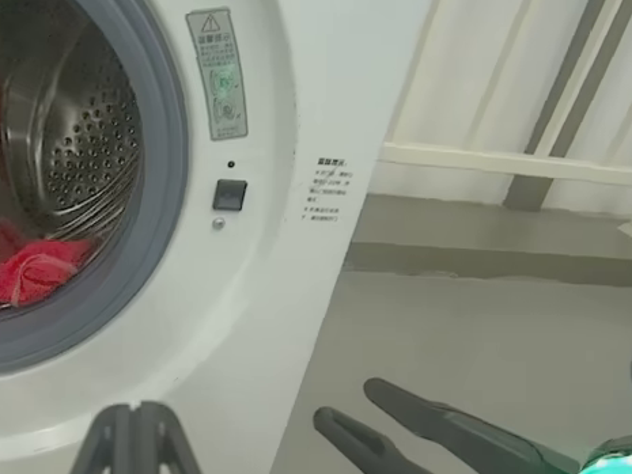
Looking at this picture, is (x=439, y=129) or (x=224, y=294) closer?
(x=224, y=294)

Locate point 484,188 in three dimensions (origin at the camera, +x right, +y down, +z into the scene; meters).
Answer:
(0.434, -0.116, 1.998)

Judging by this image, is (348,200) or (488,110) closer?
(348,200)

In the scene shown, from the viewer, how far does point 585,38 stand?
179.2 centimetres

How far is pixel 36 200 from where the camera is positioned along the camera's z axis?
0.79 metres

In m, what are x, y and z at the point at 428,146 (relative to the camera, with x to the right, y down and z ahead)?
(0.249, -0.200, 1.724)

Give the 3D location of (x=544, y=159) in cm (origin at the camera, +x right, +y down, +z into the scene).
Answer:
(53.8, -17.3, 186.5)

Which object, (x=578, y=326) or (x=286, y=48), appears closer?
(x=286, y=48)

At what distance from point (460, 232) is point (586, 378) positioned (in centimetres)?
48.1

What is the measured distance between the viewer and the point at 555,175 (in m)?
1.89

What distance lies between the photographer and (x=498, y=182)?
199.8cm

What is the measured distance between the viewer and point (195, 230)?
1.616ft

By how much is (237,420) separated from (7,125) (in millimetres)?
447

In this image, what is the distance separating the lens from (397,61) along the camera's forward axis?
1.544ft

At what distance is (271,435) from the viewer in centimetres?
59.4

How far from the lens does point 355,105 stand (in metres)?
0.47

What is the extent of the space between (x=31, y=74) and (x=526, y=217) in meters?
1.52

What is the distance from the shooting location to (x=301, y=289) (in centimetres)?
52.8

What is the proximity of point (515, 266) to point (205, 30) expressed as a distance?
146.9 cm

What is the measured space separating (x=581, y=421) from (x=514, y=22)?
897mm

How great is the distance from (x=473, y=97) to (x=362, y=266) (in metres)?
0.48
